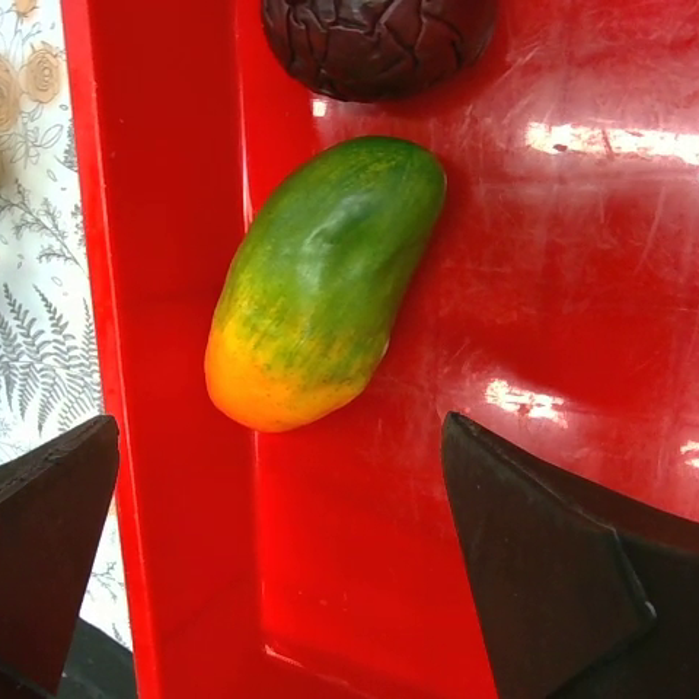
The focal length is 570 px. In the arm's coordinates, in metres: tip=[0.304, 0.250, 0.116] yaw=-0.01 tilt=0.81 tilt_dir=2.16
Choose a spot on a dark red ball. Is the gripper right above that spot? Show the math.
Dark red ball: pixel (350, 50)
Spot straight below the gripper: (372, 376)
Error right in the image ≈ 0.000 m
Error up in the image ≈ 0.099 m
Image right, in the arm's axes = (cos(yaw), sin(yaw)) = (cos(-0.01), sin(-0.01)) = (1.000, -0.010)
Image up, in the arm's axes = (-sin(yaw), cos(yaw)) = (0.010, 1.000)
Move = error right × image right + error up × image up = 0.000 × (1.000, -0.010) + 0.099 × (0.010, 1.000) = (0.001, 0.099) m
Target = tip + move = (0.304, 0.250) + (0.001, 0.099) = (0.305, 0.349) m
Distance to move = √(0.001² + 0.099²) = 0.099 m
Lined up (within 0.02 m)? 0.099 ≥ 0.02, so no
